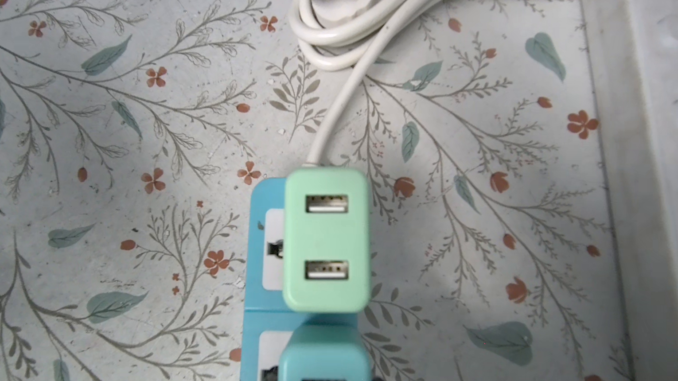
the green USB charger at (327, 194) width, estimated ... 2.5 centimetres
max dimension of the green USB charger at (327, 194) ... 4.0 centimetres
